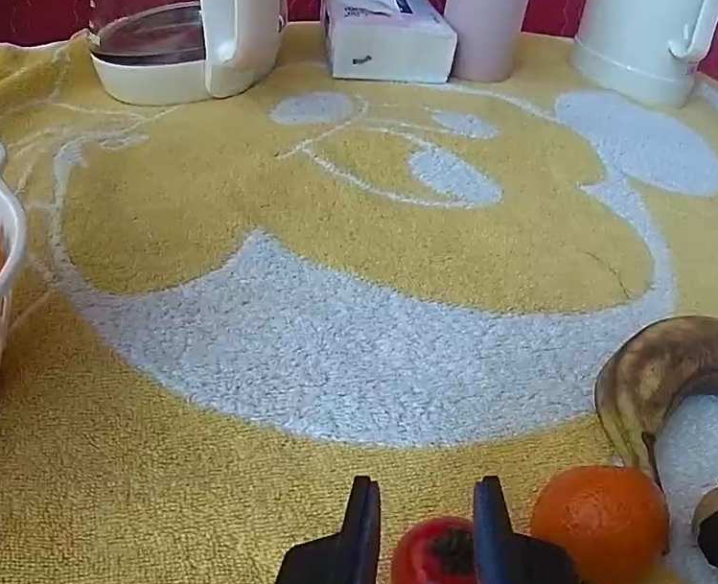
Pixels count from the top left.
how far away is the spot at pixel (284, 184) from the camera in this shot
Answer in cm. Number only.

30

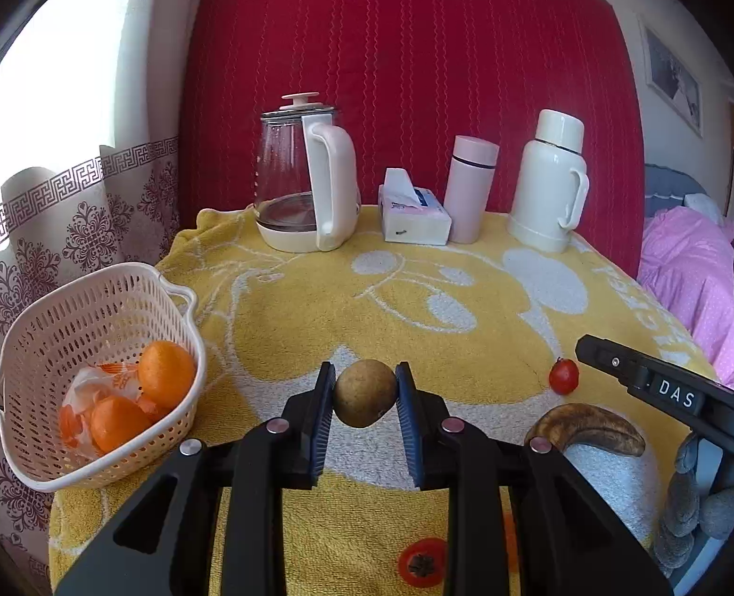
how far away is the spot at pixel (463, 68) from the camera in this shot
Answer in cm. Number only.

62

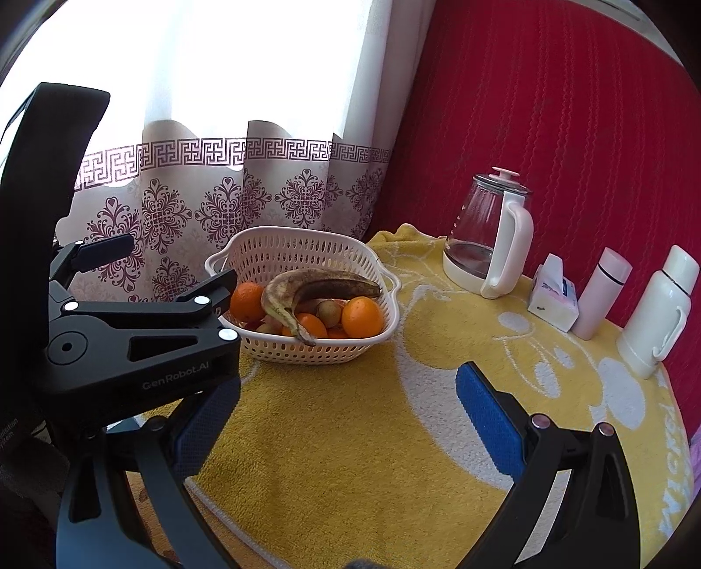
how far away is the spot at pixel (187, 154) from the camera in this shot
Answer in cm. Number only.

37

